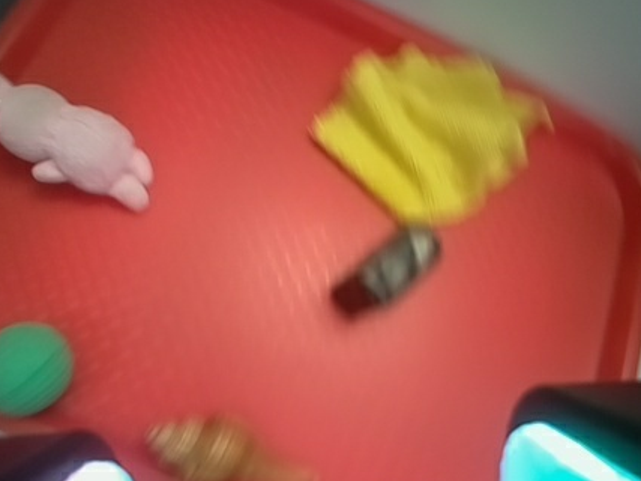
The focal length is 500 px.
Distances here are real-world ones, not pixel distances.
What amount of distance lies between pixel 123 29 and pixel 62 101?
76mm

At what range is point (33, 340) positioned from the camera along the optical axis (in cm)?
21.2

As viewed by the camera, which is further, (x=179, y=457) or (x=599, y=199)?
(x=599, y=199)

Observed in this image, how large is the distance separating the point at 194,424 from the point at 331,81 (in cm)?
20.7

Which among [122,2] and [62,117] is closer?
[62,117]

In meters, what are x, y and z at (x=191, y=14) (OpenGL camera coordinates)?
(-0.077, 0.135, -0.297)

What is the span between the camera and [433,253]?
0.251 m

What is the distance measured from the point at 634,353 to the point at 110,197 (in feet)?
1.018

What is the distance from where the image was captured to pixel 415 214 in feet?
0.943

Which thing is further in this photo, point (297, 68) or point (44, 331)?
point (297, 68)

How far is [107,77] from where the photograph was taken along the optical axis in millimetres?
277

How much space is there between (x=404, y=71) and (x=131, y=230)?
185 millimetres

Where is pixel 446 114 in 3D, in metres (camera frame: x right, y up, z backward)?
(0.075, 0.075, -0.296)

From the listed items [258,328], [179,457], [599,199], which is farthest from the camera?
[599,199]

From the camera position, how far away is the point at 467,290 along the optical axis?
0.933ft

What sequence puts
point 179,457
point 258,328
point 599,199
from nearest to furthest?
1. point 179,457
2. point 258,328
3. point 599,199

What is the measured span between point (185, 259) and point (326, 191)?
0.087 meters

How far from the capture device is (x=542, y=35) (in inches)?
11.93

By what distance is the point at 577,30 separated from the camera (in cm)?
29.5

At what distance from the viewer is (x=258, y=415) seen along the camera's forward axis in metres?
0.247

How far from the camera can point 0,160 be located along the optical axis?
255 millimetres

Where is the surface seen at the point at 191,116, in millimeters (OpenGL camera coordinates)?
(-73, 70, -280)

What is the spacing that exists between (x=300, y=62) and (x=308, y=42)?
1.5 cm
